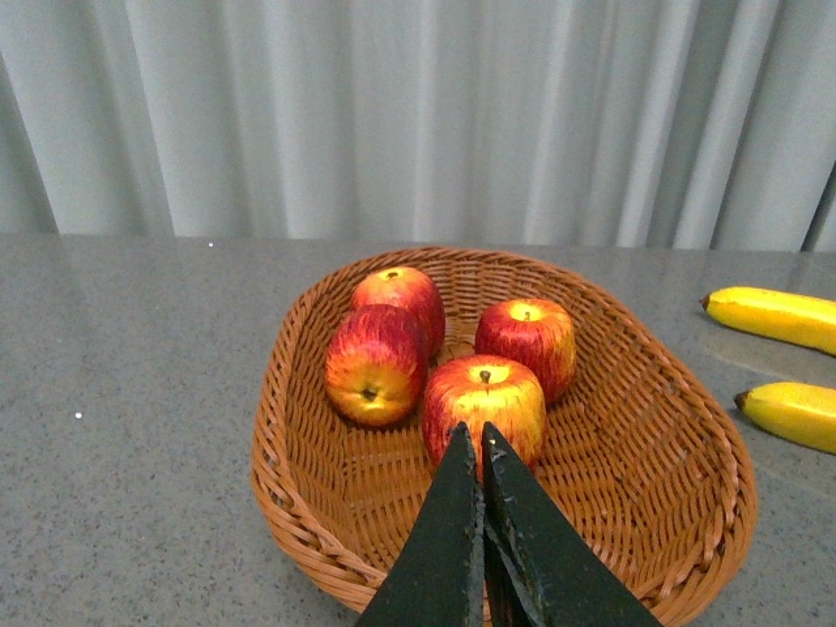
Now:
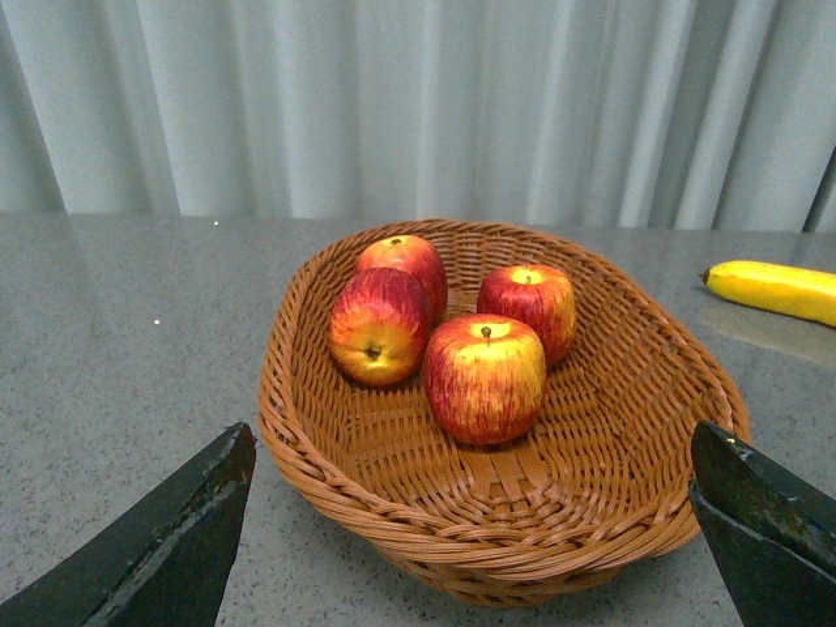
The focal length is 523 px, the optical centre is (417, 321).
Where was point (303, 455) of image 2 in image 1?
[298, 519]
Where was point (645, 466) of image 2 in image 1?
[648, 515]
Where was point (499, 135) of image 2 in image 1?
[496, 154]
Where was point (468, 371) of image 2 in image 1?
[466, 420]
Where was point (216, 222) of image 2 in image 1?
[210, 244]
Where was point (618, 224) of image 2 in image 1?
[616, 243]
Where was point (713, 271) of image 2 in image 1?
[713, 297]
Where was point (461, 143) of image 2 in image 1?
[458, 163]
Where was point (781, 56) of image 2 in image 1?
[778, 77]
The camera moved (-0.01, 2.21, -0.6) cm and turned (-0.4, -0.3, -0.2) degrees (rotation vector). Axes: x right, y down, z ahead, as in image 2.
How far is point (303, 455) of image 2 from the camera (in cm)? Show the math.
In image 1: (298, 519)
Lens distortion: small
With the camera's turn undone = (298, 519) rotated by (0.4, 0.3, 0.2) degrees = (301, 514)
Shift in y = 514 - 455 = 59 px
Pixels from centre = 514 - 321 = 193 px
Depth = (focal length * move down - pixels from centre * move ahead) / shift = (523 * 2.21 - 193 * (-0.6)) / 59 = (1155.83 - (-115.8)) / 59 = 1271.63 / 59 = 21.6 cm
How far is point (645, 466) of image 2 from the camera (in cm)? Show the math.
In image 1: (648, 515)
Lens distortion: small
With the camera's turn undone = (648, 515) rotated by (0.4, 0.3, 0.2) degrees = (650, 512)
Shift in y = 512 - 466 = 46 px
Pixels from centre = 512 - 321 = 191 px
Depth = (focal length * move down - pixels from centre * move ahead) / shift = (523 * 2.21 - 191 * (-0.6)) / 46 = (1155.83 - (-114.6)) / 46 = 1270.43 / 46 = 27.6 cm
